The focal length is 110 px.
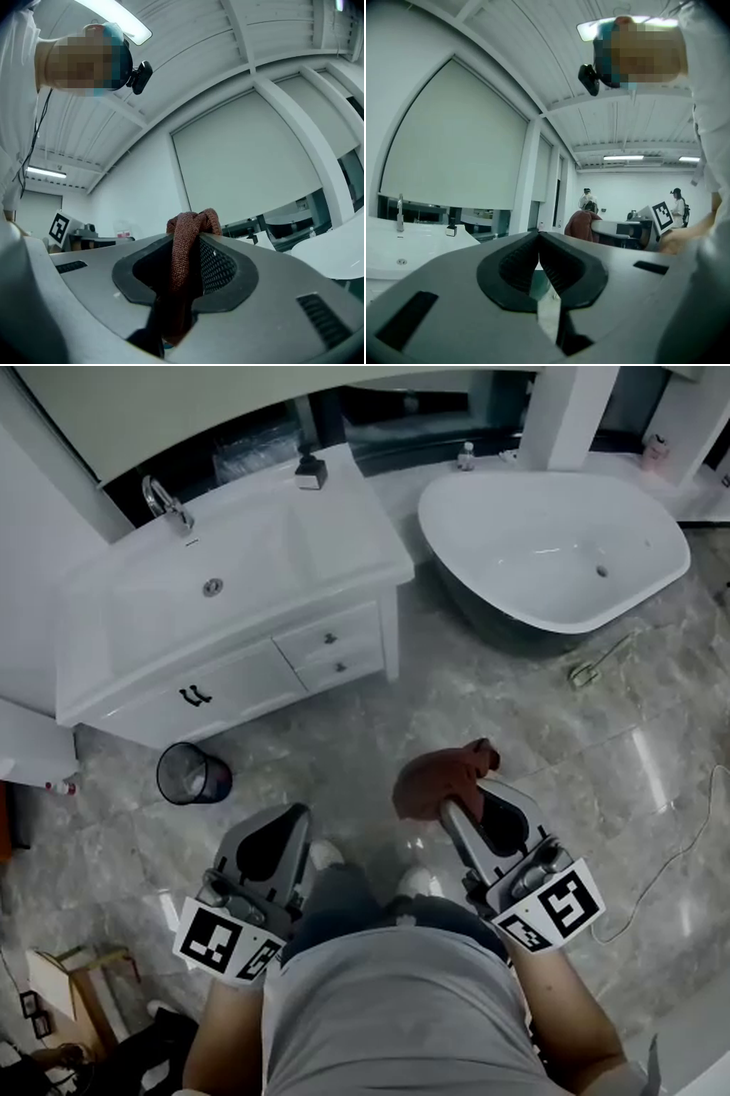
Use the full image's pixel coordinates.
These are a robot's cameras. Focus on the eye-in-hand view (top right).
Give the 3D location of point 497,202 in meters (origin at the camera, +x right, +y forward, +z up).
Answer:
(-0.651, 1.274, -0.266)

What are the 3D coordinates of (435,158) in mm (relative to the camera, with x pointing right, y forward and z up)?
(-973, 637, 204)

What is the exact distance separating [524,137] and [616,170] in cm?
306.4

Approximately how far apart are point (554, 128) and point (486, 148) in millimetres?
1774

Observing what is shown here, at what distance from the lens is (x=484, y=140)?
109.2 cm

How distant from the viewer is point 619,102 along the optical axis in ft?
4.819

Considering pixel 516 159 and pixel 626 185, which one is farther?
pixel 626 185

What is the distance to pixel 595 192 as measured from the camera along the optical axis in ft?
11.675

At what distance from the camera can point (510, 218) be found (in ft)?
4.987

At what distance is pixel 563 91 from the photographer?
4.849 feet

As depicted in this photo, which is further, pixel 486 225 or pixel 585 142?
pixel 585 142

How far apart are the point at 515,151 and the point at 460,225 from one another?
123.7 centimetres

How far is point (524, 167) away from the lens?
1631 mm

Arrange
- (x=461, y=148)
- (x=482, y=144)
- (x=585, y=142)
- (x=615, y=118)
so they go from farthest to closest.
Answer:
(x=585, y=142), (x=615, y=118), (x=482, y=144), (x=461, y=148)

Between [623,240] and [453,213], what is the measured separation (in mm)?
1348

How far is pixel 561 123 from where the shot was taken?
2.279 m

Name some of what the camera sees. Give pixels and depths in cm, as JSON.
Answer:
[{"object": "cloth", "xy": [583, 224], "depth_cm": 20.6}]

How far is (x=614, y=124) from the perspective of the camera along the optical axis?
2031mm
